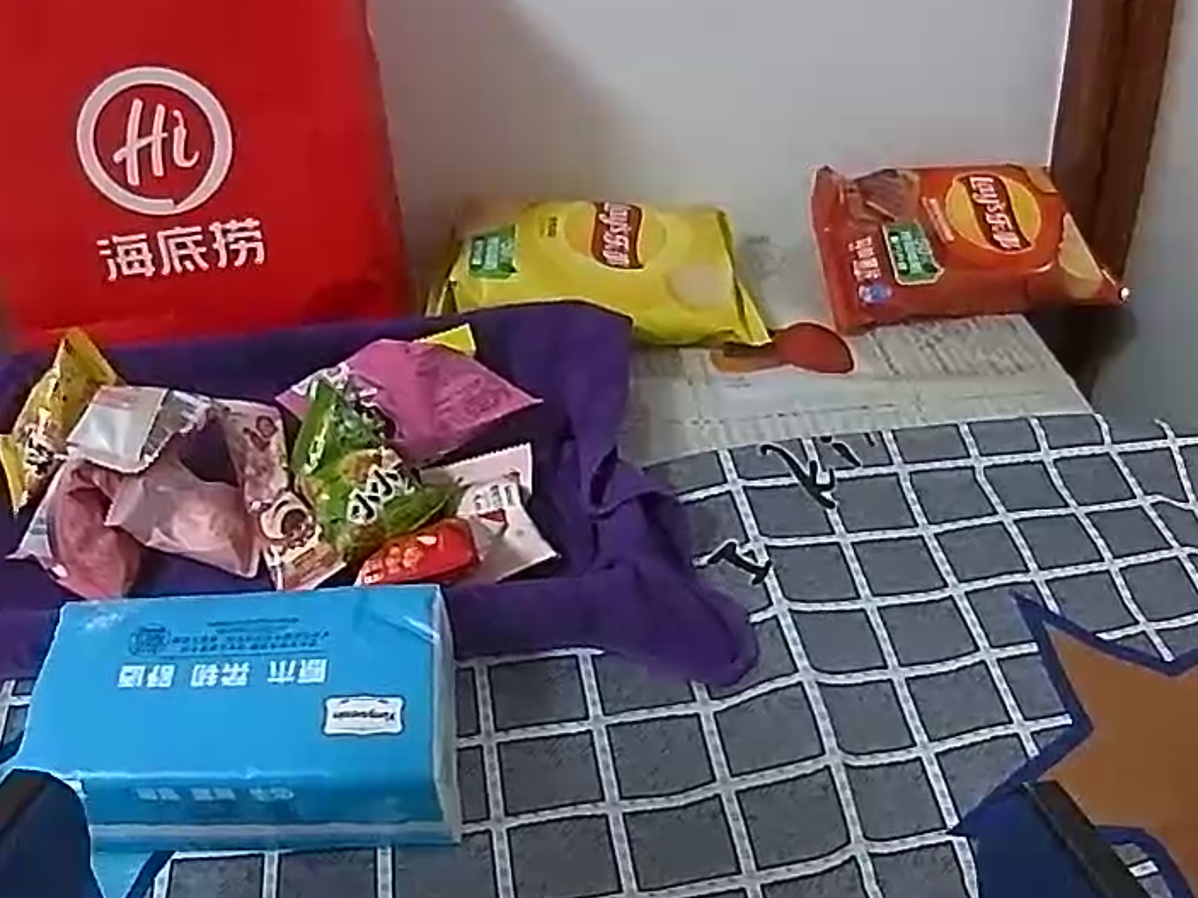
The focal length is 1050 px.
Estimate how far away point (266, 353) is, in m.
0.57
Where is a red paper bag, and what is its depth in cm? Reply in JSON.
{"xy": [174, 109], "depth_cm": 48.7}
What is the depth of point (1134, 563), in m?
0.45
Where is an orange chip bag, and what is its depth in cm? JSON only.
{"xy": [958, 246], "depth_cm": 60.5}
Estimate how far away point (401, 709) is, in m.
0.35
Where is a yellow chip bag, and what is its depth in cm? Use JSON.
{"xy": [600, 263], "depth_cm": 59.7}
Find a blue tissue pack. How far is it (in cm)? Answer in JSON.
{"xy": [259, 731], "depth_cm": 34.2}
